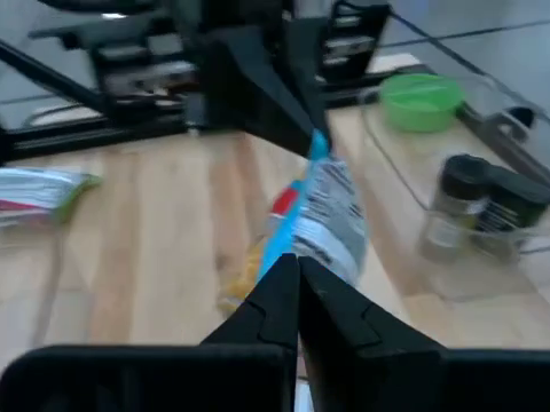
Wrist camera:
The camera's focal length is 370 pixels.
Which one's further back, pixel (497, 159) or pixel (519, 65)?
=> Pixel (519, 65)
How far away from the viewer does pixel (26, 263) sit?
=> 42.7 centimeters
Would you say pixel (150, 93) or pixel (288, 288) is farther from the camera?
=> Pixel (150, 93)
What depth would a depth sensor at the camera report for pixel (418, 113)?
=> 54.5 centimeters
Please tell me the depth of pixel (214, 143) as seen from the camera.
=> 59.0 centimeters
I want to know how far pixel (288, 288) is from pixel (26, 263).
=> 45.9 centimeters
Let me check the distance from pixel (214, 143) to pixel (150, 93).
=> 38.1 centimeters
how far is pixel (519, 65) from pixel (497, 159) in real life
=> 280.4 centimeters
